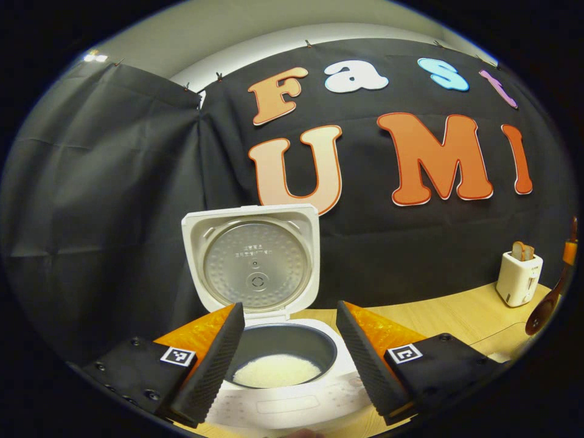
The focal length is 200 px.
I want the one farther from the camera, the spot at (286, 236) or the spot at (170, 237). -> the spot at (170, 237)
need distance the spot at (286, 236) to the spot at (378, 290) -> about 445 millimeters
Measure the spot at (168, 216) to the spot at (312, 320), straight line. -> about 651 millimeters
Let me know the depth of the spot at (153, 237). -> about 576 millimeters
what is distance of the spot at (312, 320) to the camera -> about 346 millimeters
